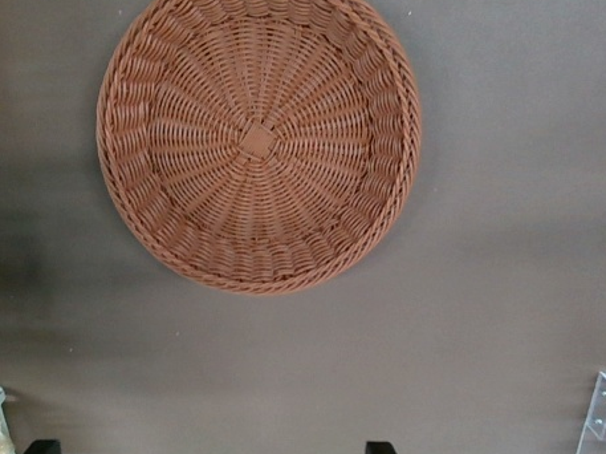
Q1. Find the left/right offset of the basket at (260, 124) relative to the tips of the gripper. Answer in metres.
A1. Right: 0.019 metres.

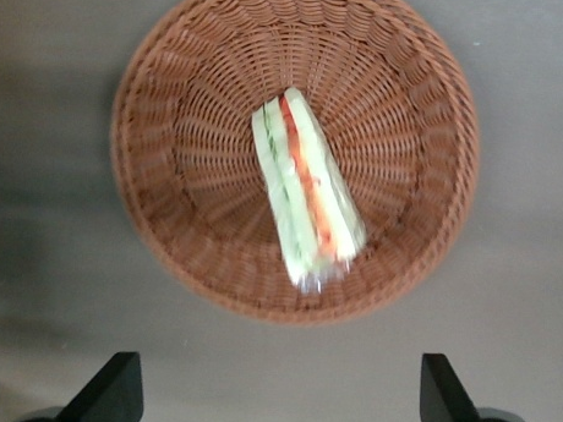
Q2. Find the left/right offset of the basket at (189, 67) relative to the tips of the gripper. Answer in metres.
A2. Left: 0.095 metres.

